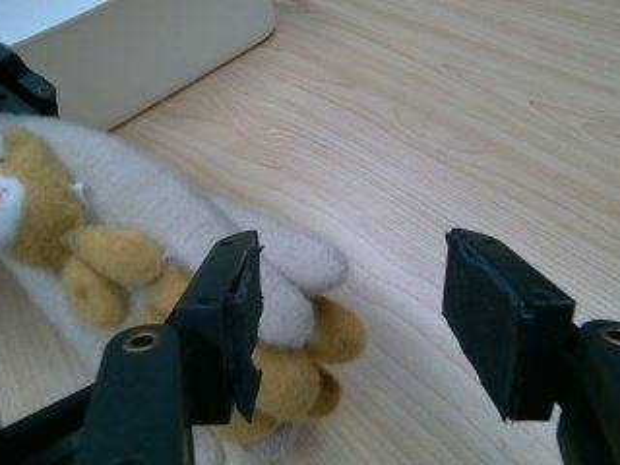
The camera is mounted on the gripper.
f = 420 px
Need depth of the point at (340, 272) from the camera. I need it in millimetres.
about 159 millimetres

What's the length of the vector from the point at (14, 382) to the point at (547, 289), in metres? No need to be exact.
about 0.27 metres

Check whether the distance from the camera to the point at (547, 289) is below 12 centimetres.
yes

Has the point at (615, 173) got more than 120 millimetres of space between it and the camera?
yes

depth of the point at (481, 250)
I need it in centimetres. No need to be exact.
about 9 centimetres

